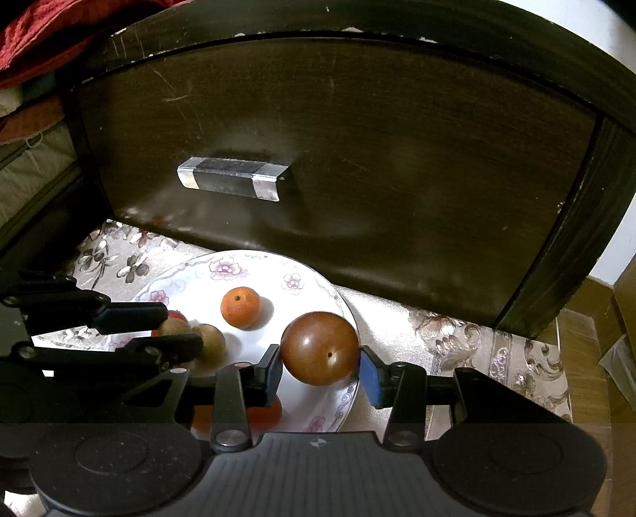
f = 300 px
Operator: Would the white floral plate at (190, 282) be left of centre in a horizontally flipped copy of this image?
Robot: No
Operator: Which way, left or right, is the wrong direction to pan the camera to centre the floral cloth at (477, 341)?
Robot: Left
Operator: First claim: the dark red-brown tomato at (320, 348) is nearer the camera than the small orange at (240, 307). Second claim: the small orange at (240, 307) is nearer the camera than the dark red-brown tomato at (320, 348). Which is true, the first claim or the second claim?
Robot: The first claim
